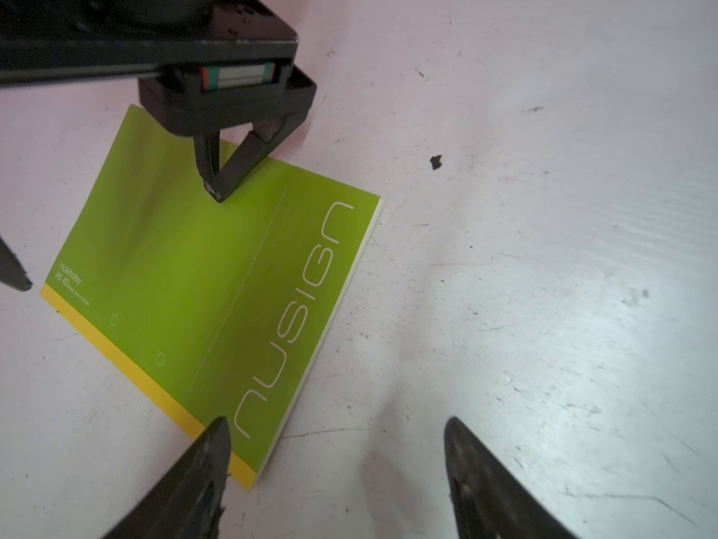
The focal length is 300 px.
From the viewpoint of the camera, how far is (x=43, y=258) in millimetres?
211

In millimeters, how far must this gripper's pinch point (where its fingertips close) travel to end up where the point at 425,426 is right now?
56

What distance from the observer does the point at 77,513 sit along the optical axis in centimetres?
16.5

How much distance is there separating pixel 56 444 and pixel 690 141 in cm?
36.3

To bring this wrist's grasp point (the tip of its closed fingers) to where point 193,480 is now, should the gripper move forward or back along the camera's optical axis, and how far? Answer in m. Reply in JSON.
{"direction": "back", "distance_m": 0.027}

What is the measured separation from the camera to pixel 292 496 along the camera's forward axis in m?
0.14

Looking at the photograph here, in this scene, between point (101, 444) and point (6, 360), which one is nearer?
point (101, 444)

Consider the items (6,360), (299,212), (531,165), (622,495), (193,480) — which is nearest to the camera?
(193,480)

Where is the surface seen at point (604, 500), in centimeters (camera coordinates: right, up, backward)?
(8.8, -7.8, -11.8)

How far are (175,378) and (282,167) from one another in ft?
0.43

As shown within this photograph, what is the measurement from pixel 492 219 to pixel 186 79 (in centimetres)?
13.0

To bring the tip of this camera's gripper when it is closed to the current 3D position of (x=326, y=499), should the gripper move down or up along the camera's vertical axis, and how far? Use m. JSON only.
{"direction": "down", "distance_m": 0.050}

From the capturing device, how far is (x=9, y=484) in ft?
0.59

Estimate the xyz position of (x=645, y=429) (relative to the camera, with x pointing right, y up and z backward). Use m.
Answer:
(0.104, -0.054, -0.120)

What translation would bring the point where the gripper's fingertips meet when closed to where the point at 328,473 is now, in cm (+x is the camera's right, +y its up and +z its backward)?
(-0.7, -4.0, -4.5)

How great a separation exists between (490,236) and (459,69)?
0.281ft

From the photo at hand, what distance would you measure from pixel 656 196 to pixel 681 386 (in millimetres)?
69

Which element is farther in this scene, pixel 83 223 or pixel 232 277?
pixel 83 223

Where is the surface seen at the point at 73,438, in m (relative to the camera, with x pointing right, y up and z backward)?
(-0.179, -0.099, -0.175)

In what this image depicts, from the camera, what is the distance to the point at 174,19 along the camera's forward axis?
0.07 meters

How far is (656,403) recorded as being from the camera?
0.395 ft

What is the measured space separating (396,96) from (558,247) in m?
0.11

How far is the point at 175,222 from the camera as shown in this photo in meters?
0.19

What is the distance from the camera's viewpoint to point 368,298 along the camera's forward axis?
151 mm

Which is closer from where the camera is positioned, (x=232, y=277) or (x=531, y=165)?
(x=531, y=165)

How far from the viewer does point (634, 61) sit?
143 mm

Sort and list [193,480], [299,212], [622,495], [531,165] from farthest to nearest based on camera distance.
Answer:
[299,212]
[531,165]
[622,495]
[193,480]
